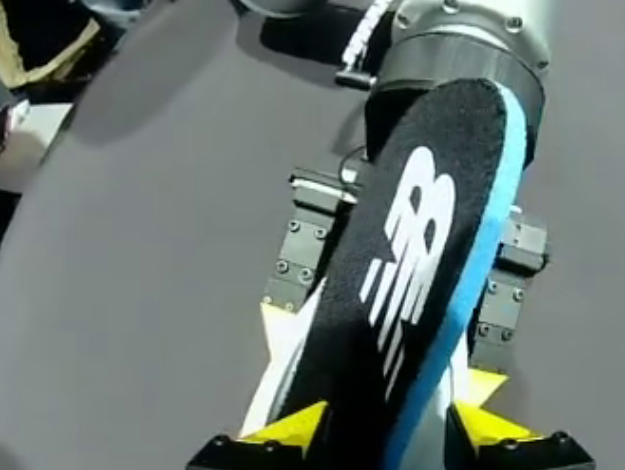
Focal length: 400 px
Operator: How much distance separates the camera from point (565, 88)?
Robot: Estimated at 0.292 meters.
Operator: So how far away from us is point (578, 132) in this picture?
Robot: Looks like 0.270 meters.
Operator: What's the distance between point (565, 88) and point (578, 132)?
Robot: It comes to 0.053 meters.
